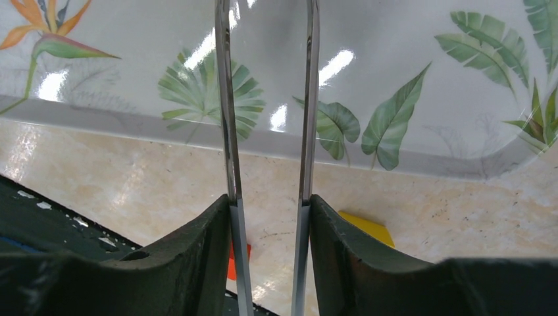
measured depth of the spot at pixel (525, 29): 173 mm
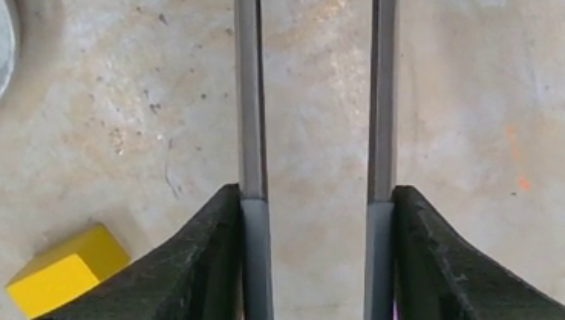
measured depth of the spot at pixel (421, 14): 252 mm
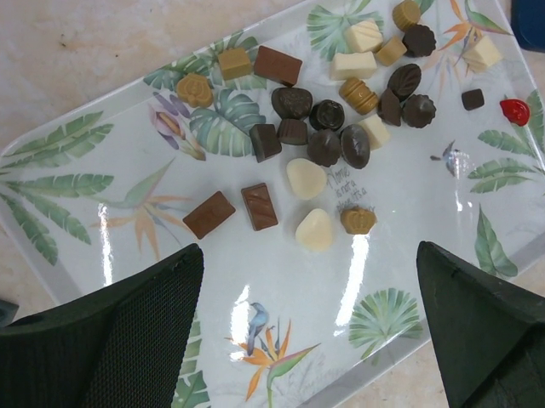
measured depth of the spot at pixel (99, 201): 294 mm
